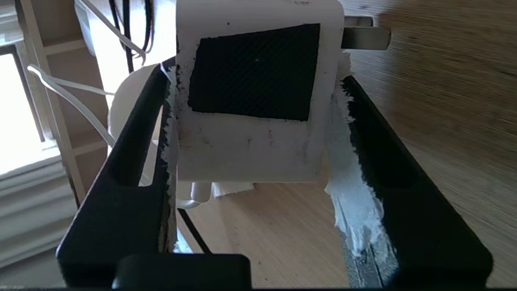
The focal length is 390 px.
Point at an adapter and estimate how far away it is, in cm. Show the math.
Pixel: (254, 83)
Edge pixels: (177, 83), (334, 87)
Size in pixels = √((334 - 177)² + (87 - 83)²) = 157 px
Actual size ≈ 4.6 cm
Distance from the camera = focal length · actual size / size in pixels = 390 · 4.6 / 157 = 11.4 cm
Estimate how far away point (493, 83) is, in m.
0.105
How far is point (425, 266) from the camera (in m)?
0.068
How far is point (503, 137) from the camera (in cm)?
10.6
